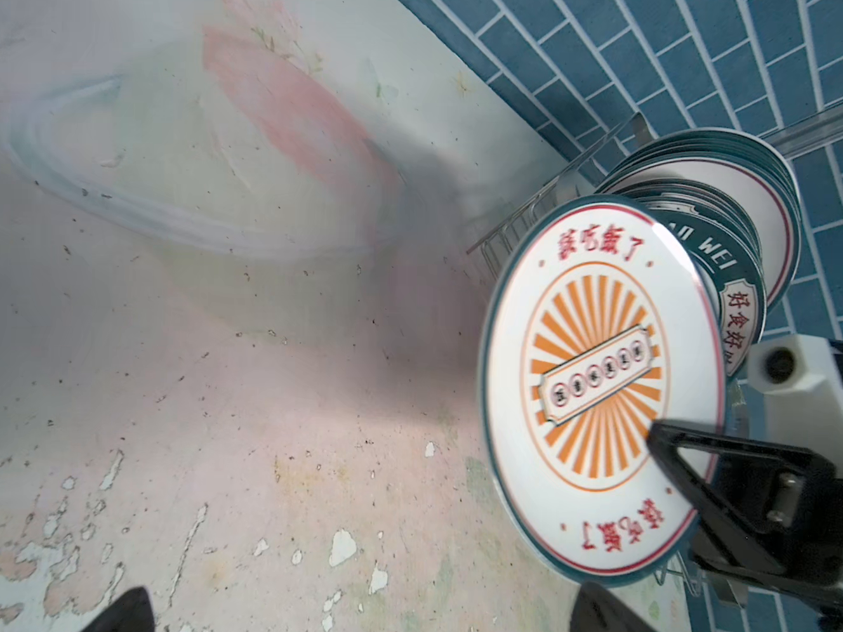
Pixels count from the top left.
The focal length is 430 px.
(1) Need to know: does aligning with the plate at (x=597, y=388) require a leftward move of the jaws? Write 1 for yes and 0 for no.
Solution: 0
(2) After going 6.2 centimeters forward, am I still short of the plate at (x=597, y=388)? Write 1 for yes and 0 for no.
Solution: 1
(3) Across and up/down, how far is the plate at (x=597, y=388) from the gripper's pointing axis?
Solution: right: 12.6 centimeters, down: 2.6 centimeters
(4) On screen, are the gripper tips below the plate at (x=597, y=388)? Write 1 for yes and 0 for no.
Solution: 1
